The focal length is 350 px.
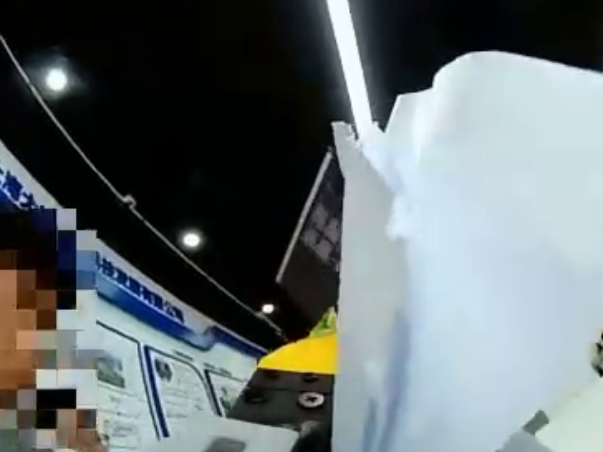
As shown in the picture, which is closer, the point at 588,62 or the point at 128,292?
the point at 128,292

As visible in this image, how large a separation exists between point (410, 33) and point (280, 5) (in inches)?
39.39

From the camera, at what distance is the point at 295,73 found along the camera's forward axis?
2.184 metres

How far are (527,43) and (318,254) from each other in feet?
9.886

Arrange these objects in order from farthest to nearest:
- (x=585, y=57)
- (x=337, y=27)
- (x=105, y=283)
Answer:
(x=585, y=57)
(x=105, y=283)
(x=337, y=27)

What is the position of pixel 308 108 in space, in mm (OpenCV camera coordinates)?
(43, -849, 2426)

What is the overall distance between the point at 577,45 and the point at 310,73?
304.7 centimetres

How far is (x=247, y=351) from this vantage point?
3900mm

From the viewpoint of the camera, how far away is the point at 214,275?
11.197 ft

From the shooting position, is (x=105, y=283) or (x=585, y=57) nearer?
(x=105, y=283)

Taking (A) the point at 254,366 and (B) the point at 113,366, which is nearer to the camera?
(B) the point at 113,366

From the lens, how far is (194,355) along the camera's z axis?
2705 mm

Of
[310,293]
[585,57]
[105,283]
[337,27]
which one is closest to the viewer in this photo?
[310,293]

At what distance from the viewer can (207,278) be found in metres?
3.400

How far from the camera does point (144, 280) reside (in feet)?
8.436

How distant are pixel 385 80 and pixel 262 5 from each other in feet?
3.704

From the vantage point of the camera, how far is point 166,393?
202.4cm

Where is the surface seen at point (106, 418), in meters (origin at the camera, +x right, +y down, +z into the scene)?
(-1.009, 0.998, 1.367)

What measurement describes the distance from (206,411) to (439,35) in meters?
3.390

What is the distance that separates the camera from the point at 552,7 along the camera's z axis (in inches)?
83.59

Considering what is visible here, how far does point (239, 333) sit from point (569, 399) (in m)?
3.410

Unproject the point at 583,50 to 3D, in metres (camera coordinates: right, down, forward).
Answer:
(3.128, -1.884, 2.555)

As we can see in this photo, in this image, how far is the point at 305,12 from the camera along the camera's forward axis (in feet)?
6.076
